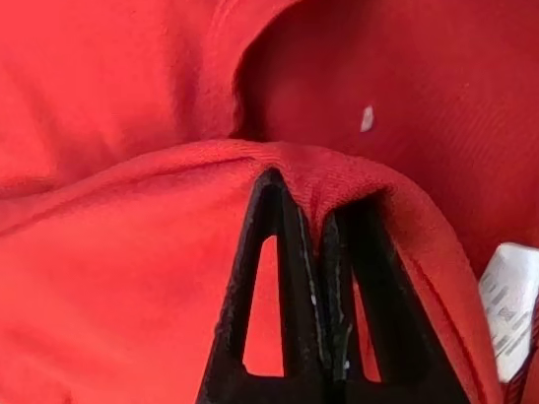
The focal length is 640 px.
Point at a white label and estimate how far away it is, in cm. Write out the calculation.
Position in the image: (517, 265)
Edges: (495, 357), (519, 245)
Apparent size = sqrt((519 - 495)**2 + (357 - 245)**2) = 115 px
Actual size ~ 2.7 cm
Depth = focal length * actual size / apparent size = 640 * 2.7 / 115 = 15.0 cm
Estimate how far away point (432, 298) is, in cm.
13.2
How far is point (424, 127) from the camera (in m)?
0.143
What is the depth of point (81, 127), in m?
0.197
